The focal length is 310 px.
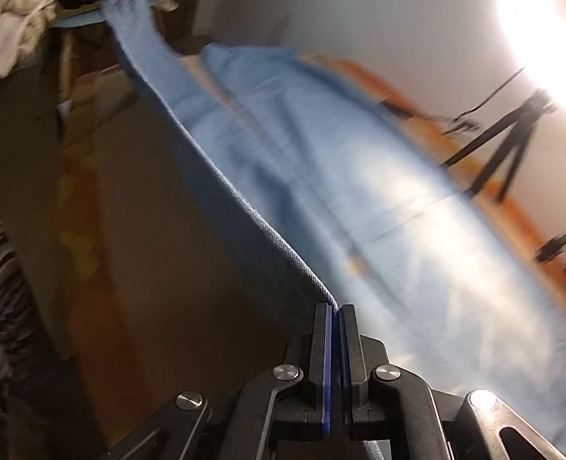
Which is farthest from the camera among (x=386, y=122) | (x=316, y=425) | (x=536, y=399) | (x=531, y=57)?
(x=386, y=122)

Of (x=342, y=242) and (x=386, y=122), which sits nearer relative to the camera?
(x=342, y=242)

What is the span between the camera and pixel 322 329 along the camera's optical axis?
0.326 feet

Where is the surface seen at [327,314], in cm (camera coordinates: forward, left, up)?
(11.0, -1.6, -3.1)

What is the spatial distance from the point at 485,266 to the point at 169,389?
35.7 centimetres

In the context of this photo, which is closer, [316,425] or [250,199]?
[316,425]

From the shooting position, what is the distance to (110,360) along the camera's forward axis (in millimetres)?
185

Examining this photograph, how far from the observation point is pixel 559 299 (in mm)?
322

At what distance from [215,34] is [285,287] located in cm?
172.5

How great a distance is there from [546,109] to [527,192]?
0.212 metres

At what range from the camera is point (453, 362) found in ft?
0.751

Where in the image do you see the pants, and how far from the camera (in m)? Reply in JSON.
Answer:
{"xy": [375, 203], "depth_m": 0.339}

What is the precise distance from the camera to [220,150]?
0.337m

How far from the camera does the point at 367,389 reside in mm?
72

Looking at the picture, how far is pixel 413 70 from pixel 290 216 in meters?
0.564

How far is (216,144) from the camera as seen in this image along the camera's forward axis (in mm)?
342

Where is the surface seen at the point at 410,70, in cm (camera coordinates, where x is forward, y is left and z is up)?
(61.4, -28.7, 37.7)

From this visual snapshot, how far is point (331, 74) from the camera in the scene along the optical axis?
0.532m
